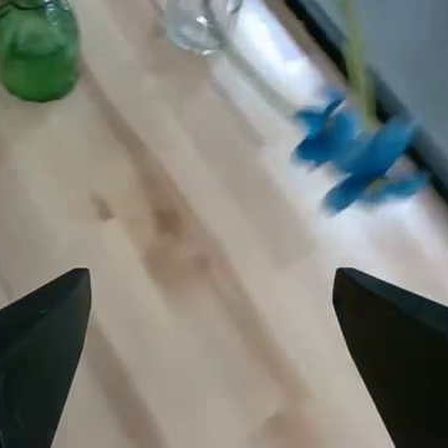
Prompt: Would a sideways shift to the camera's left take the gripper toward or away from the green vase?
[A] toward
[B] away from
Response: A

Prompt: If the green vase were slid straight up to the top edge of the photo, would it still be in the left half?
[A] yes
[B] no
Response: A

